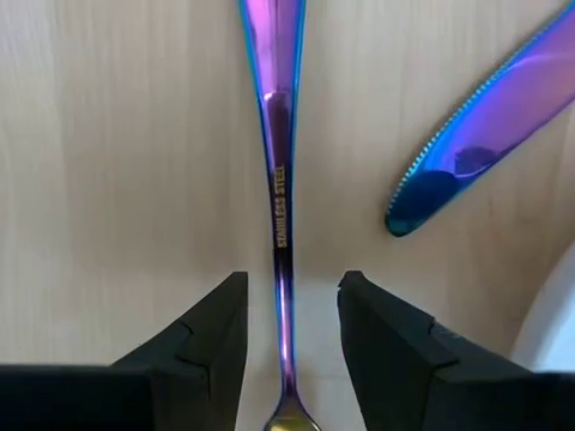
> The rainbow-metal spoon at (277, 156) or the spot at pixel (74, 377), farther from camera?
rainbow-metal spoon at (277, 156)
> The spot at pixel (561, 263) or the spot at pixel (520, 259), farther from camera?
spot at pixel (520, 259)
> So how far is the rainbow-metal knife at (501, 114) from the rainbow-metal spoon at (277, 156)? In millimeters, please. Number only.
61
> The rainbow-metal knife at (501, 114): more than 200 millimeters from the lens or not? True or false?
False
> Say the depth of the spot at pixel (400, 102). In millimeters, please. Number only.
108
> what's the real distance the spot at pixel (252, 123) to the spot at pixel (520, 259)
In millimeters, please. Number only.
90
> how far away is the spot at pixel (298, 167) from the camera in this shot
In millimeters, please. Number only.
110
> Now find how far the spot at pixel (298, 167) is from the spot at pixel (74, 377). In millimeters, please. Number only.
85
